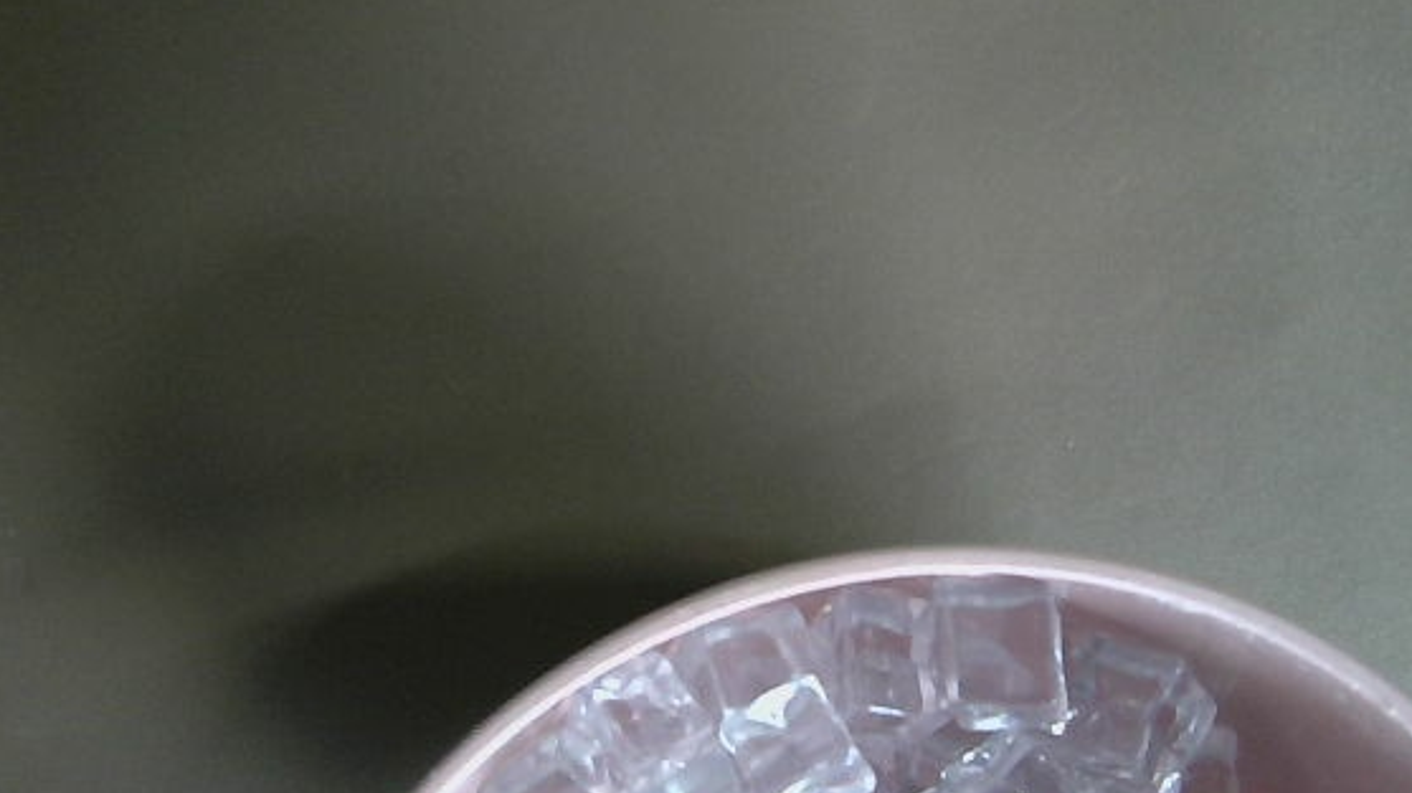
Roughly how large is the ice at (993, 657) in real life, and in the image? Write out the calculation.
Real span ~ 2.7 cm
Endpoints: (993, 578), (993, 728)
Span in pixels = 728 - 578 = 150 px
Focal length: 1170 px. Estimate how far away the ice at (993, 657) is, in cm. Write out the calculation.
Depth = focal length * real span / span in pixels = 1170 * 2.7 / 150 = 21.1 cm
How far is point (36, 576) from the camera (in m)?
0.257
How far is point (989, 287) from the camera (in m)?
0.256
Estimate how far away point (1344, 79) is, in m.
0.253
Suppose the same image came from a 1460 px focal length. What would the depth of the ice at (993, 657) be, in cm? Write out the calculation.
Depth = focal length * real span / span in pixels = 1460 * 2.7 / 150 = 26.3 cm
